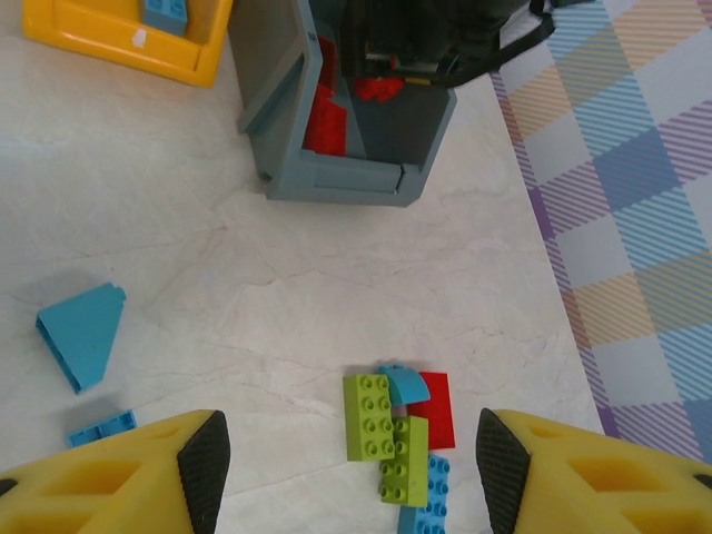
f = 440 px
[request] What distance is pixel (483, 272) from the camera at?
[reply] 51.6 cm.
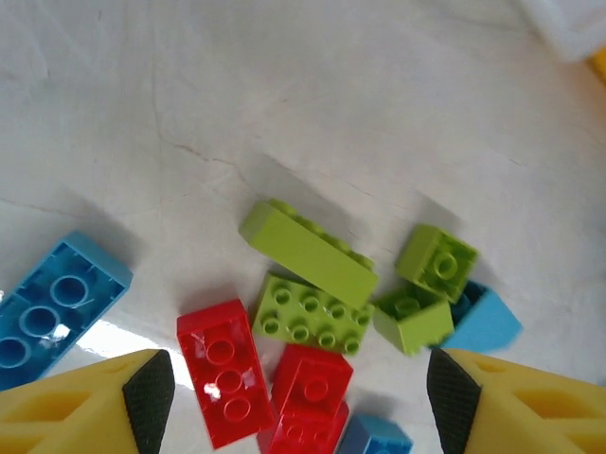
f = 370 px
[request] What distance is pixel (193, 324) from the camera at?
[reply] 16.4 cm.
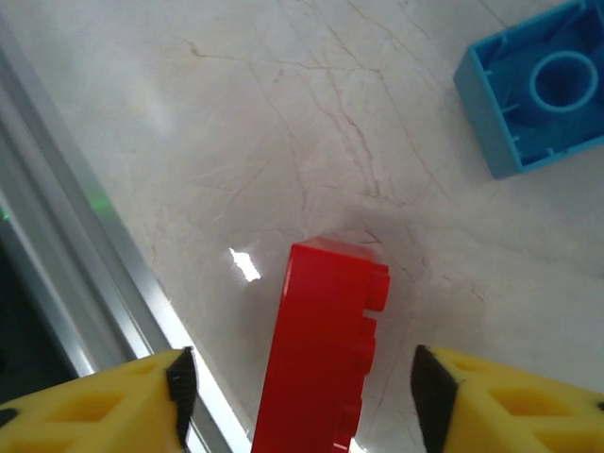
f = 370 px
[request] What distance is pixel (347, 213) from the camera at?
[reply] 11.3 cm.
